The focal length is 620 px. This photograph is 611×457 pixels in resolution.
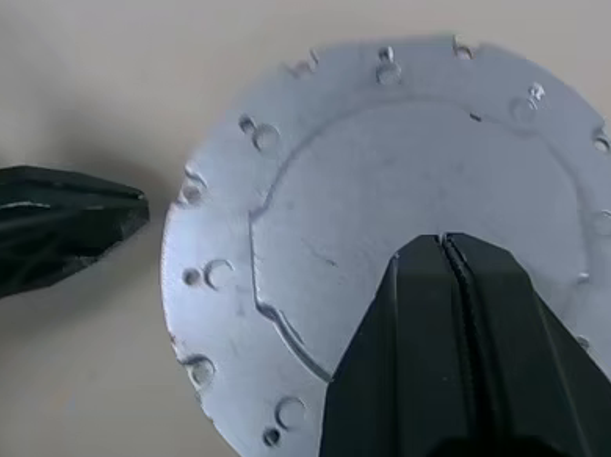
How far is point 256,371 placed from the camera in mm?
100

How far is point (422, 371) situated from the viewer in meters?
0.06

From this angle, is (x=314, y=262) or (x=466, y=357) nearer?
(x=466, y=357)

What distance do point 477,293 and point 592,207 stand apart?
0.04 metres

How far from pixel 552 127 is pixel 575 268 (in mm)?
25

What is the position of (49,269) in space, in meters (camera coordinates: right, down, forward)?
(-0.064, 0.010, 0.164)

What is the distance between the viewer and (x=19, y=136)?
8.38 inches

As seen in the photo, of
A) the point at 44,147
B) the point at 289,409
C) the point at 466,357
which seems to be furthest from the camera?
the point at 44,147

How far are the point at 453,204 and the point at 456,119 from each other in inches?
0.62

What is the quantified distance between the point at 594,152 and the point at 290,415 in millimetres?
67

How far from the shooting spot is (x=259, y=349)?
0.10 metres

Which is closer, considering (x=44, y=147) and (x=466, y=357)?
(x=466, y=357)

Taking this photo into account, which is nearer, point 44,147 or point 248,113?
point 248,113

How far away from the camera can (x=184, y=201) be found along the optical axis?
111mm

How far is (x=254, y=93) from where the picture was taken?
114 millimetres

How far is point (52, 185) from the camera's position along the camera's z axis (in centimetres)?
16.3

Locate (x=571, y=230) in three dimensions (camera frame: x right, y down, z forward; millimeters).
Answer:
(44, 1, 99)

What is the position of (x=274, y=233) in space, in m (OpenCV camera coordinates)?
(-0.005, 0.001, 0.106)

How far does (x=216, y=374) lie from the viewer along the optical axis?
0.332 ft

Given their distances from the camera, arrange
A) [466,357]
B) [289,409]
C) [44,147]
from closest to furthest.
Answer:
[466,357], [289,409], [44,147]

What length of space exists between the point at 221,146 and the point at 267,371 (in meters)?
0.04

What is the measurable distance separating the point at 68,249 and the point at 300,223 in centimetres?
8.3

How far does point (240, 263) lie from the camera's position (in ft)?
0.35
